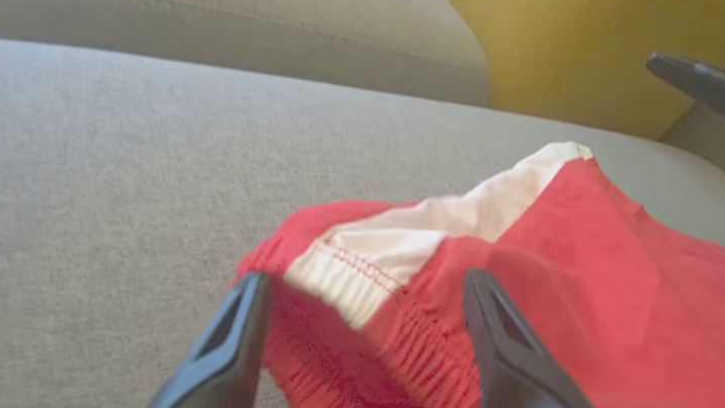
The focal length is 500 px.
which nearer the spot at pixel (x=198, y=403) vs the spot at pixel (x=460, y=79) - the spot at pixel (x=198, y=403)
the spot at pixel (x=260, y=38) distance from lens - 19 in
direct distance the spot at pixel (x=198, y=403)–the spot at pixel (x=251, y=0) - 18 in
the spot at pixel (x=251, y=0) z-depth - 19 in
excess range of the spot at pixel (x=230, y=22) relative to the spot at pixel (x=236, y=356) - 15 in
